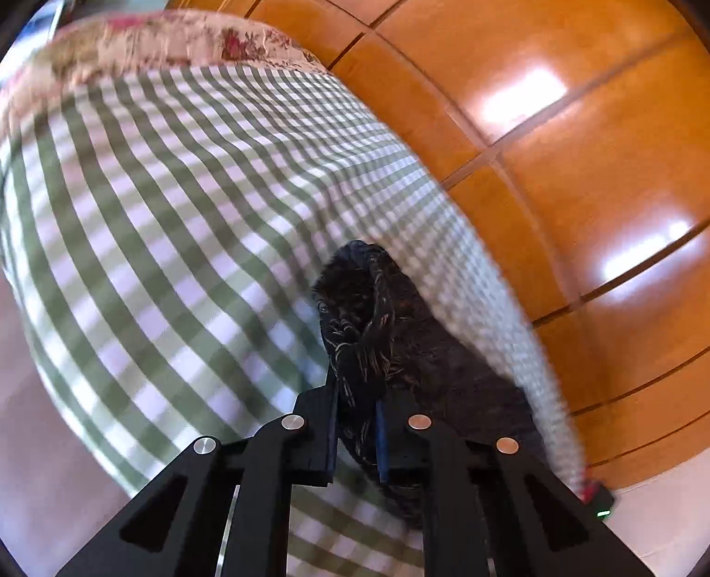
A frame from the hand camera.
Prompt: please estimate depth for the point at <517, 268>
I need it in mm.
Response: Around 563 millimetres.

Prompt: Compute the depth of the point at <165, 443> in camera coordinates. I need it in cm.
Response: Around 9.7 centimetres.

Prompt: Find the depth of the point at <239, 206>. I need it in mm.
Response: 189 millimetres or so.

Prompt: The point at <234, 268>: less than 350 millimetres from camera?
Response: yes

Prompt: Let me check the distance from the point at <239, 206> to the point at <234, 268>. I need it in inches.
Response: Best guess: 2.1 inches.

